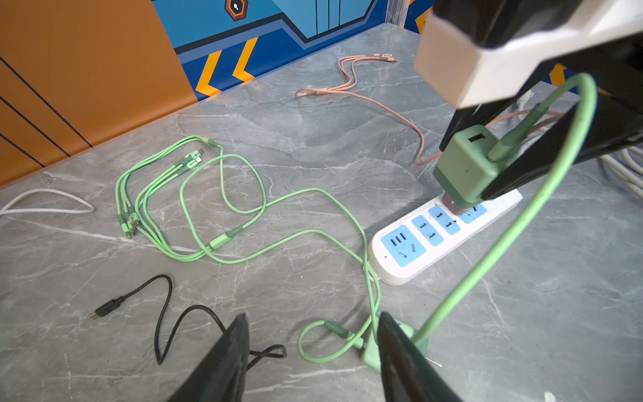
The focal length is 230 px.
> Determine the axial distance between the fingertips and the white power strip.
a) 135 millimeters b) 225 millimeters
a
> Check whether the white power strip lies right of the TCP.
a) Yes b) No
a
